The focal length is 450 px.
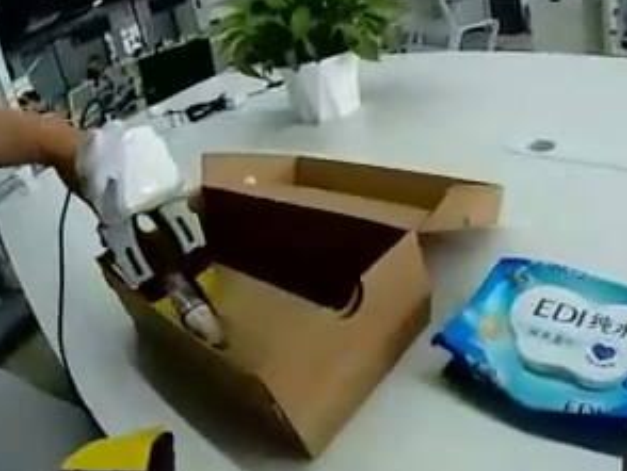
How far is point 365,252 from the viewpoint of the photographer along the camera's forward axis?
36.1cm

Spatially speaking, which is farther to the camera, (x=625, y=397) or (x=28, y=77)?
(x=28, y=77)

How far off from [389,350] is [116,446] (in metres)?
0.249

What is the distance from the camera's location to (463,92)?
0.829 m

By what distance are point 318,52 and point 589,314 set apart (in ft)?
2.230

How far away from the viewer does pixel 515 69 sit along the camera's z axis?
2.946 feet

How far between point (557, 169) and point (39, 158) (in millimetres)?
574

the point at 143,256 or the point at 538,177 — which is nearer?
the point at 143,256

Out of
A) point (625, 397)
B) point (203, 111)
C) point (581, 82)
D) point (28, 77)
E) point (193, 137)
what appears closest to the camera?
point (625, 397)

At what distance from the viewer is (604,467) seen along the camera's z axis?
0.662ft

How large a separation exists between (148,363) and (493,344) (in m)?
0.328

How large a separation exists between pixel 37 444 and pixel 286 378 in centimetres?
23.9

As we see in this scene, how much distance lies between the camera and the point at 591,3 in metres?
2.512

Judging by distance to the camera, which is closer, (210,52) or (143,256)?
(143,256)

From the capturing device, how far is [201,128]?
1.147m

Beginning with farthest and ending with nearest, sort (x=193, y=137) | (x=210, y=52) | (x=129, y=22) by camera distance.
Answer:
(x=129, y=22) > (x=210, y=52) > (x=193, y=137)

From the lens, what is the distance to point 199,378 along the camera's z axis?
0.376m

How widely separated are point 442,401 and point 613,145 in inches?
17.78

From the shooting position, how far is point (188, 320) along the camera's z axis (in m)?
0.407

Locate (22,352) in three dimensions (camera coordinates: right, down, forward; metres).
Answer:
(-1.591, 0.600, 1.985)

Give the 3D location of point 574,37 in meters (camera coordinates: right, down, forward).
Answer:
(1.798, -1.450, 2.585)

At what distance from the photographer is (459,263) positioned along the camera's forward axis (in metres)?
0.408

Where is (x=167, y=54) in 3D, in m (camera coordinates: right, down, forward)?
(-1.068, -1.252, 2.875)
